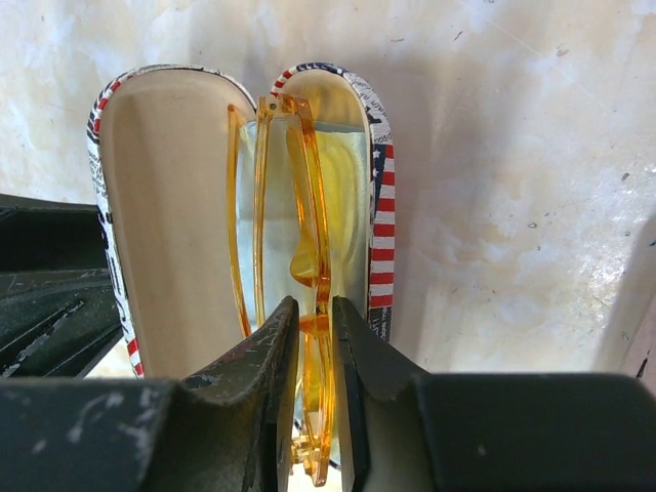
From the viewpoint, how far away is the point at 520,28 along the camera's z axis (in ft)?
0.382

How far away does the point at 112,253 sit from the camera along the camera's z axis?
0.116m

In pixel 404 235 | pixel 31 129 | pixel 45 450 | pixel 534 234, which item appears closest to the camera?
pixel 45 450

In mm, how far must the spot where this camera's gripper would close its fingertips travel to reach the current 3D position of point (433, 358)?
58

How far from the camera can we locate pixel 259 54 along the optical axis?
0.155 metres

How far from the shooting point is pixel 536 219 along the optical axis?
13.2 cm

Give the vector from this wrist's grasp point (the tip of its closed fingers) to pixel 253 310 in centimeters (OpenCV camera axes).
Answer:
(-2.5, 0.3, 0.7)

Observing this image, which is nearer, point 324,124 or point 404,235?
point 324,124

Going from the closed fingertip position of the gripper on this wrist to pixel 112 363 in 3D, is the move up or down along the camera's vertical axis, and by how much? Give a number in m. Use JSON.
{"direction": "down", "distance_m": 0.062}

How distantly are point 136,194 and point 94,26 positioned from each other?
122 mm

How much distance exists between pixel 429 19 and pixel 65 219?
15.9 centimetres

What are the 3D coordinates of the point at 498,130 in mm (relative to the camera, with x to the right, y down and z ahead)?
(55, -38, 128)

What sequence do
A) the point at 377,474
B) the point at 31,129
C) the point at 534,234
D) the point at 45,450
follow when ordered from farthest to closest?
the point at 31,129, the point at 534,234, the point at 377,474, the point at 45,450

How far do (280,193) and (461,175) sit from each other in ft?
0.206

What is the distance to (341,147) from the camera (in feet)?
0.412

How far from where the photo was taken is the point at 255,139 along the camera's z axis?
0.440ft

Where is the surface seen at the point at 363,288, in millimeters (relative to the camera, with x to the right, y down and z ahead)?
(11, 12, 128)

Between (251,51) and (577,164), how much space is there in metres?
0.123

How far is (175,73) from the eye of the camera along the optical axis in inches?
4.79

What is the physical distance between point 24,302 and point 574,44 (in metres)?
0.189

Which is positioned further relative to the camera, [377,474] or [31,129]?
[31,129]

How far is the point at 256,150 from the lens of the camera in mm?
135

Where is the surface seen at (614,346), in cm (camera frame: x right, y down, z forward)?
(9.8, 3.3, 13.5)

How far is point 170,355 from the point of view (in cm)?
13.7

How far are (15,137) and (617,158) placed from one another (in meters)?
0.307

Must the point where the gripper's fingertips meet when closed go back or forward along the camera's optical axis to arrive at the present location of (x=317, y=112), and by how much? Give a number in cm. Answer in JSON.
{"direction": "back", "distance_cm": 2.0}

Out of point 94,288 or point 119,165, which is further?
point 94,288
